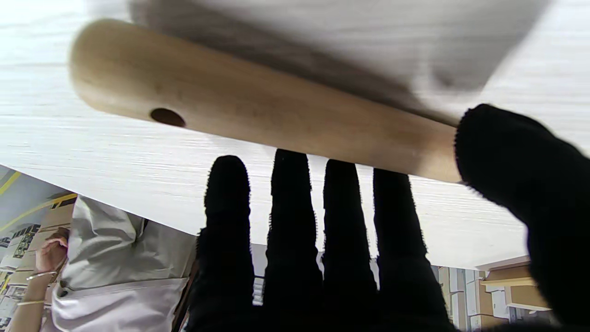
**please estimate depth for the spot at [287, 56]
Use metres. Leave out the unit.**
0.092

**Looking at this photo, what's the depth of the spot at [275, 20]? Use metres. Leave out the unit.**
0.080

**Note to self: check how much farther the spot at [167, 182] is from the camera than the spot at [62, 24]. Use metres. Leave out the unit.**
0.149

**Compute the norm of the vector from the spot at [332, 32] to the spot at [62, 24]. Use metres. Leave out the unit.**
0.098

